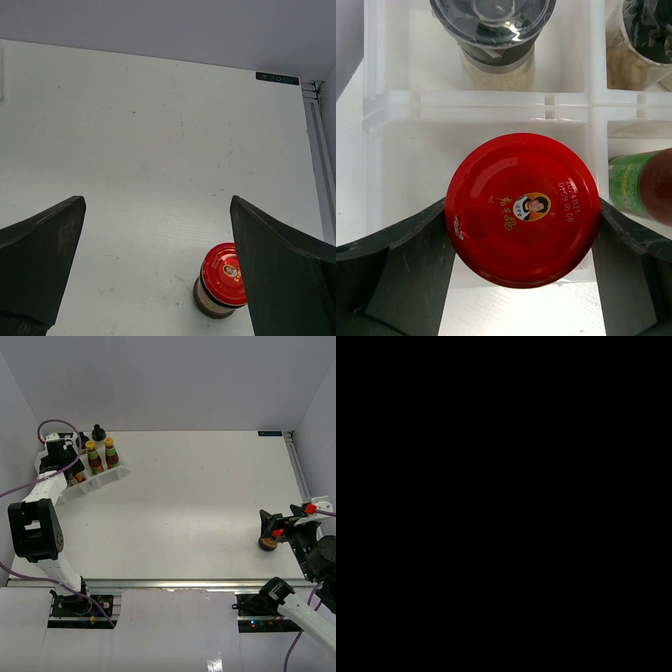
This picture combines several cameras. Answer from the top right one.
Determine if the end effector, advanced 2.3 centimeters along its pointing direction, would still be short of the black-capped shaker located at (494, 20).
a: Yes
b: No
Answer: a: Yes
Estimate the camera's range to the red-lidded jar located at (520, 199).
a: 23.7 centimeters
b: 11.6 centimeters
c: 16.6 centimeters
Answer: b: 11.6 centimeters
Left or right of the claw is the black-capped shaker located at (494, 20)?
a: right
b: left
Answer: b: left
